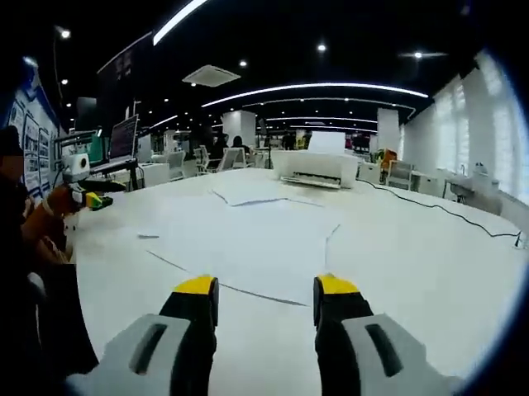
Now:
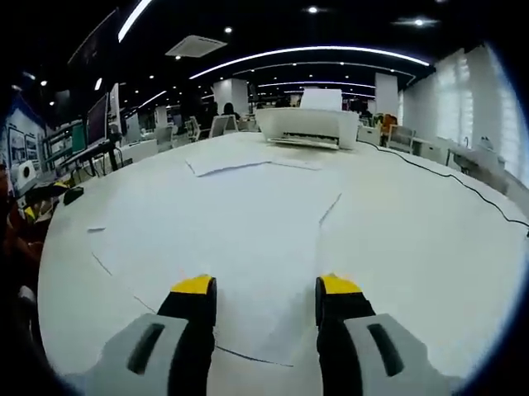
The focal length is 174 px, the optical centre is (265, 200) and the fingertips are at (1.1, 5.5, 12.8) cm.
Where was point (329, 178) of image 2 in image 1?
[331, 212]
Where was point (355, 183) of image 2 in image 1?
[352, 216]
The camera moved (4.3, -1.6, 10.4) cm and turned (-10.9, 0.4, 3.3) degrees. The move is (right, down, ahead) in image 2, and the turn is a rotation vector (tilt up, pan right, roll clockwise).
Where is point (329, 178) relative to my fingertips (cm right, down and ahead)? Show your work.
In image 1: (331, 212)
Lens distortion: small
Without the rotation = (331, 212) rotated by (10.9, -0.4, -3.3) degrees = (330, 175)
Disparity in y = 175 − 178 = -3 px, too small to triangulate
Depth by eye ≈ 32.2 cm
Right of the camera ≈ 12.5 cm
Down from the camera ≈ -4.3 cm
Offset = (right, down, depth) − fingertips = (12.5, -4.3, 32.2) − (1.1, 5.5, 12.8) = (11.4, -9.8, 19.4) cm
Between the fingers? no
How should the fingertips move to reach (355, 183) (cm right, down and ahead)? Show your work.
In image 1: (352, 216)
Lens distortion: small
Without the rotation = (352, 216) rotated by (10.9, -0.4, -3.3) degrees = (351, 178)
Disparity in y = 178 − 183 = -5 px, too small to triangulate
Depth by eye ≈ 29.8 cm
Right of the camera ≈ 17.2 cm
Down from the camera ≈ -3.2 cm
Offset = (right, down, depth) − fingertips = (17.2, -3.2, 29.8) − (1.1, 5.5, 12.8) = (16.1, -8.7, 17.0) cm
Between the fingers? no
